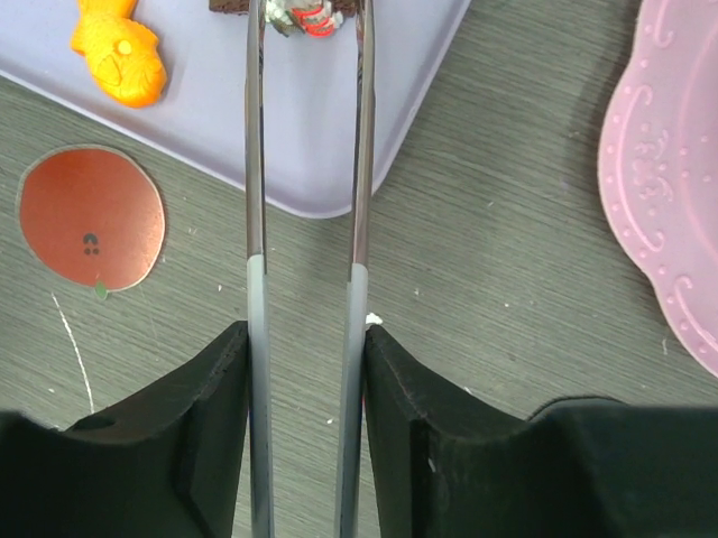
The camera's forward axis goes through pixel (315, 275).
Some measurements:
Q: Position of the orange fish w.r.t. the fingertips, camera axes x forward, y right, z down, in centimeters.
A: (7.9, -9.1, -12.7)
